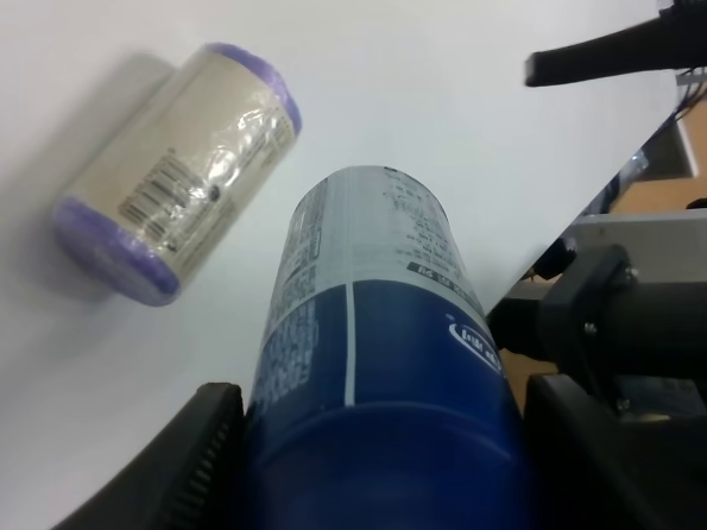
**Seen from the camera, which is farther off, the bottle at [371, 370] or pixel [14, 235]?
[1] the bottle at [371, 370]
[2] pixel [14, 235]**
[2]

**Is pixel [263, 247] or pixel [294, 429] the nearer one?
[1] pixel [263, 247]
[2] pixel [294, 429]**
[2]

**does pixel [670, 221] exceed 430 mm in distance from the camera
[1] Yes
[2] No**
[1]

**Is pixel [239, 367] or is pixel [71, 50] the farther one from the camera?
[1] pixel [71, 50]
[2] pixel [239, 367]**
[2]

